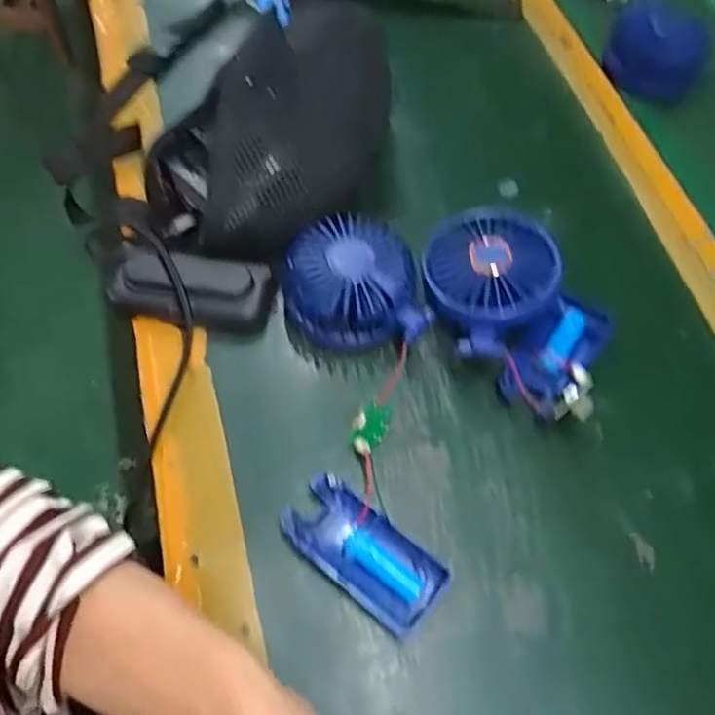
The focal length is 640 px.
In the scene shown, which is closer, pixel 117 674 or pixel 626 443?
pixel 117 674

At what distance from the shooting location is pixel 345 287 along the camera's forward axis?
0.404 metres

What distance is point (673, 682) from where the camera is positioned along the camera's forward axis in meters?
0.366

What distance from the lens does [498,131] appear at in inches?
21.96

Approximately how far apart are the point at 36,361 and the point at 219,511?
128.4 cm

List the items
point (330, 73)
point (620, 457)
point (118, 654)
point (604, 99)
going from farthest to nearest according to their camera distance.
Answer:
point (604, 99)
point (330, 73)
point (620, 457)
point (118, 654)

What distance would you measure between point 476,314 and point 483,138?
23.5 cm

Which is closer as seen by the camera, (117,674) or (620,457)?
(117,674)

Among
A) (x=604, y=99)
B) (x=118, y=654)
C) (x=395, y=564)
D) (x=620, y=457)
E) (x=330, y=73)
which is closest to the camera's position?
(x=118, y=654)

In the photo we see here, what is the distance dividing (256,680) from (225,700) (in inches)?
0.56

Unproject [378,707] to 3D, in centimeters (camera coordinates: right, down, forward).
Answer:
(1.1, 17.6, 32.3)

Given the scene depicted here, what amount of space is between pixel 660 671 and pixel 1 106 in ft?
7.386

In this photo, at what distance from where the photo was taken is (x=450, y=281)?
410mm

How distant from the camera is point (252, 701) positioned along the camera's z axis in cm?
25.3

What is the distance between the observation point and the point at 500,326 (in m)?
0.397

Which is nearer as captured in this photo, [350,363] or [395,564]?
[395,564]

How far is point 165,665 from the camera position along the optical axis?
10.25 inches

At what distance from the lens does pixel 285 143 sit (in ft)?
1.485

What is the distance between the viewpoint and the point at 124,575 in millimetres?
287

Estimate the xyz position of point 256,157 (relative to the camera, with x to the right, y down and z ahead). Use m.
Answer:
(-0.070, -0.139, 0.445)

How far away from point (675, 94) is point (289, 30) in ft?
1.193

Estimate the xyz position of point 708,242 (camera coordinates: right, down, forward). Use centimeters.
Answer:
(26.6, -8.7, 48.7)

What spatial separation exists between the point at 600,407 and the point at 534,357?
0.173 ft
